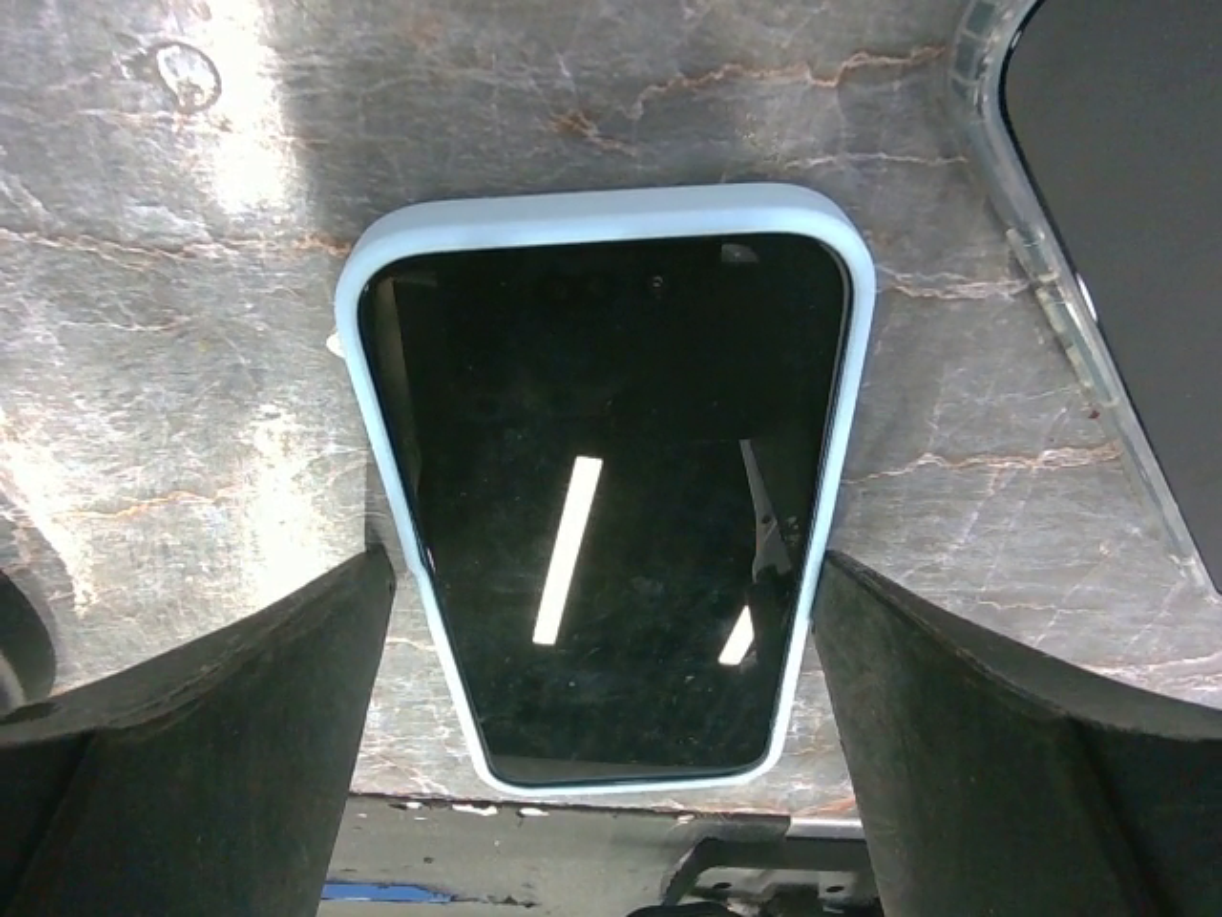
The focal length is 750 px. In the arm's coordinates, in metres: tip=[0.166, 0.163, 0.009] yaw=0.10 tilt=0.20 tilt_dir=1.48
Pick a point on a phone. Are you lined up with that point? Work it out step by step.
Phone: at (604, 381)
Where the gripper would land: (598, 564)
Gap right in the image ~ 0.002 m
Gap up in the image ~ 0.047 m
Image right, in the arm's axes = (cos(yaw), sin(yaw)) = (cos(0.10), sin(0.10)) = (0.995, 0.100)
Image up, in the arm's axes = (-sin(yaw), cos(yaw)) = (-0.100, 0.995)
Move = gap right * image right + gap up * image up = 0.002 * (0.995, 0.100) + 0.047 * (-0.100, 0.995) = (-0.003, 0.047) m
New position = tip + move = (0.166, 0.163) + (-0.003, 0.047) = (0.163, 0.210) m
Length of the move = sqrt((-0.003)**2 + 0.047**2) = 0.047 m
Lined up (within 0.02 m)? 0.047 >= 0.02, so no
